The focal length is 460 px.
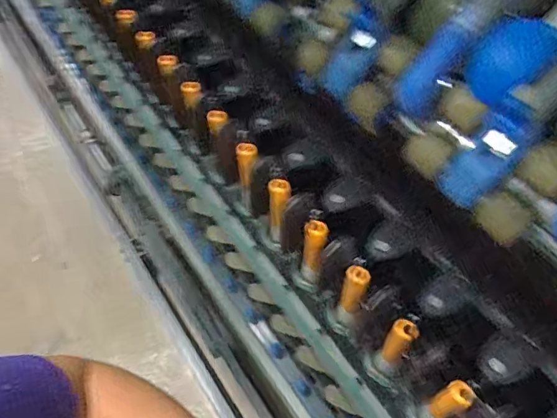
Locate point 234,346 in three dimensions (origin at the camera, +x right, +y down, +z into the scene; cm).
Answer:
(-10.1, 31.8, 106.3)

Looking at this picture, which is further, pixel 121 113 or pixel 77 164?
pixel 77 164

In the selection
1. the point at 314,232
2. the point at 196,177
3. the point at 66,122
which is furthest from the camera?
the point at 66,122

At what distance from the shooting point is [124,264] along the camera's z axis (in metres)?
1.444

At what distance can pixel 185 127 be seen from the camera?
28.01 inches

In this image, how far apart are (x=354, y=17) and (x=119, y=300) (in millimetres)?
1318

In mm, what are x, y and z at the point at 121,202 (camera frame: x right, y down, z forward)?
(-494, -21, 1452)

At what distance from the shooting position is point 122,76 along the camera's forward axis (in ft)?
2.829

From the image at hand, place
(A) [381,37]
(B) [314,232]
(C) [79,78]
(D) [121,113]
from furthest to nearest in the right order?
1. (C) [79,78]
2. (D) [121,113]
3. (B) [314,232]
4. (A) [381,37]

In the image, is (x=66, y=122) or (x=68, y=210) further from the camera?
(x=68, y=210)

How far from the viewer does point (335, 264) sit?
53.3 centimetres

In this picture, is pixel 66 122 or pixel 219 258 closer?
pixel 219 258

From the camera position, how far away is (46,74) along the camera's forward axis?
170.6 centimetres

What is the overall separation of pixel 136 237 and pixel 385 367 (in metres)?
1.065

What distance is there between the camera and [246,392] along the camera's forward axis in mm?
1136

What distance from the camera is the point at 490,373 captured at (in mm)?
387

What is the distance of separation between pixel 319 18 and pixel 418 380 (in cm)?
39.0

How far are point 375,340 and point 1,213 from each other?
67.99 inches

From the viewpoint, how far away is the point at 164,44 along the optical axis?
27.13 inches

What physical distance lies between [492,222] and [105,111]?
0.971 m

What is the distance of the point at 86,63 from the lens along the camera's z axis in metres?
1.050

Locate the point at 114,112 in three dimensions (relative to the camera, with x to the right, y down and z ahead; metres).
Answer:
(-0.367, -0.217, 1.034)

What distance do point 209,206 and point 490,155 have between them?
59.9cm
